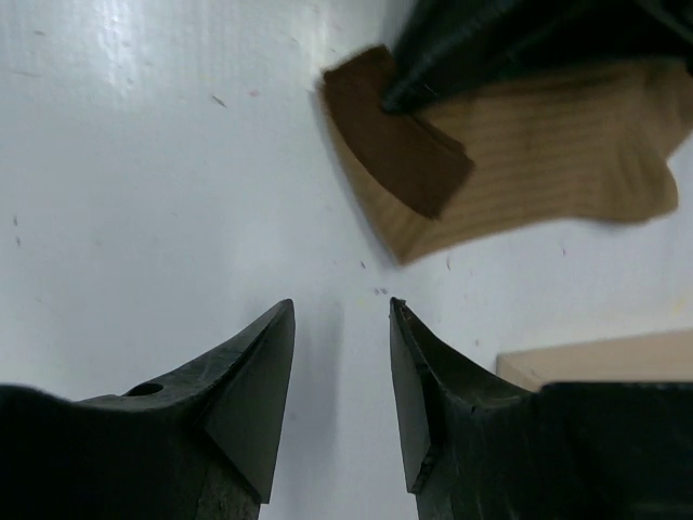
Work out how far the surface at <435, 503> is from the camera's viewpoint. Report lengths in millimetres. 76 millimetres from the camera.
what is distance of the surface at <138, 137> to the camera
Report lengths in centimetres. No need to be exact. Depth: 16 centimetres.
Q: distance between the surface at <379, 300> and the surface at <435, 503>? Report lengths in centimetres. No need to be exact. I get 13 centimetres.
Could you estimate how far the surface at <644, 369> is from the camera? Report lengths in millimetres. It's about 212 millimetres away.
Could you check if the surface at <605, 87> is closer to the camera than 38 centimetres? Yes
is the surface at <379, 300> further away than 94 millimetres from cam Yes
